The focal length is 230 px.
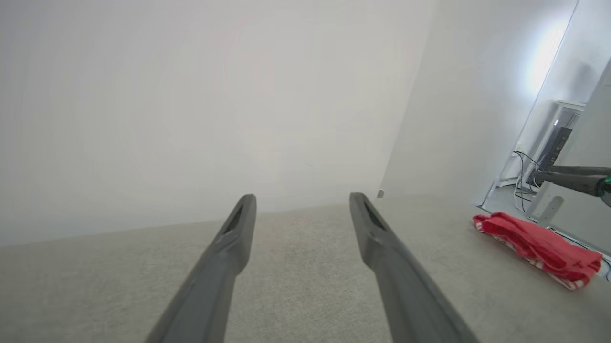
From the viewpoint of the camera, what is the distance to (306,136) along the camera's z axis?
54.6 centimetres

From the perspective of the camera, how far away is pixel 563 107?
150.4 centimetres

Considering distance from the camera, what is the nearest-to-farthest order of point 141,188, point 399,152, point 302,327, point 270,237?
1. point 302,327
2. point 270,237
3. point 141,188
4. point 399,152

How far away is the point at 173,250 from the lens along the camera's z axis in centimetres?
27.2

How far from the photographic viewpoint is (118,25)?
0.312 meters

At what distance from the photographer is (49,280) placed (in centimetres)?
21.2

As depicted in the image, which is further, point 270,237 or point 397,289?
point 270,237

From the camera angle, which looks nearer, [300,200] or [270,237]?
[270,237]

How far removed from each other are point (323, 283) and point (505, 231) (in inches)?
13.10

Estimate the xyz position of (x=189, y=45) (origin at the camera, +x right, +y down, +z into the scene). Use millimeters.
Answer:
(-183, -185, 365)

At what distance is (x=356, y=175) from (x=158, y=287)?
54.7cm

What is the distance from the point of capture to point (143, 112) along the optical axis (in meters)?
0.373

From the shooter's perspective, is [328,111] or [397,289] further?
[328,111]

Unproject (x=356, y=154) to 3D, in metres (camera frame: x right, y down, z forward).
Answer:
(0.139, -0.024, 0.648)

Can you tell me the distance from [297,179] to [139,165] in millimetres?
323

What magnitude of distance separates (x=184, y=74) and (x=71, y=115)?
0.170 metres

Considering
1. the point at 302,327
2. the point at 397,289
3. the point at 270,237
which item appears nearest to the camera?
the point at 397,289

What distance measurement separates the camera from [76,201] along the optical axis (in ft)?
1.208

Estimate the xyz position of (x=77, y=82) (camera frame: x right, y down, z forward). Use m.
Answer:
(-0.322, -0.112, 0.316)

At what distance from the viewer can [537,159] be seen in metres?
1.623

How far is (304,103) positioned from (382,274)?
470 millimetres

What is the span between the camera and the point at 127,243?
27.6cm

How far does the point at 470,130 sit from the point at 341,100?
70.6 centimetres
